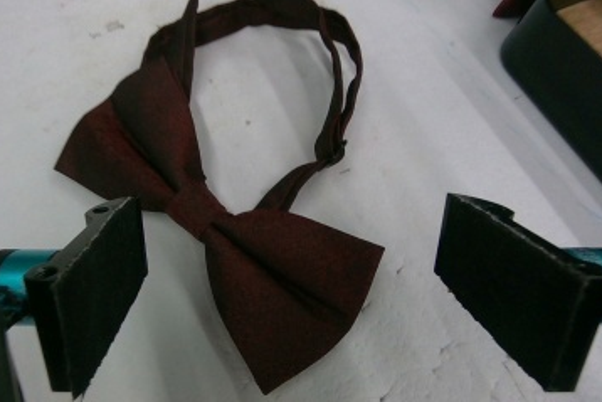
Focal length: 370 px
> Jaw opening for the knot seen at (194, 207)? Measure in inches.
0.6
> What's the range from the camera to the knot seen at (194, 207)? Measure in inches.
4.8
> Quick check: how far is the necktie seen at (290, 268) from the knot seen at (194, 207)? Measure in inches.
1.5
